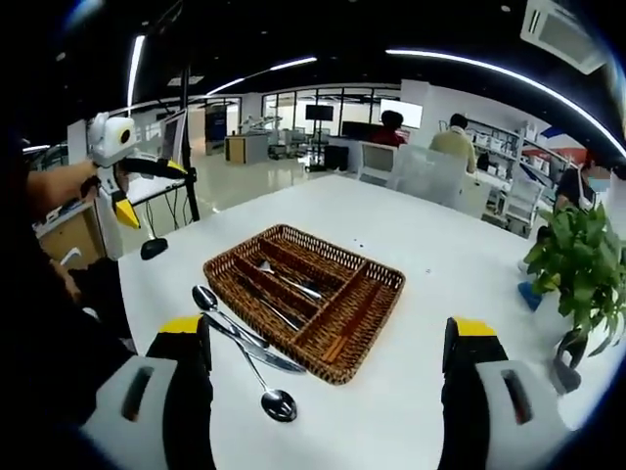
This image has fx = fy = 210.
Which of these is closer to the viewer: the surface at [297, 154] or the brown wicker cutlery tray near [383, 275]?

The brown wicker cutlery tray near [383, 275]

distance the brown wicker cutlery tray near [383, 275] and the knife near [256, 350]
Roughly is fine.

30 cm

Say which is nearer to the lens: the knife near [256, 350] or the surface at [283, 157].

The knife near [256, 350]

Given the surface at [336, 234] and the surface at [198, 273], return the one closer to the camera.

The surface at [198, 273]

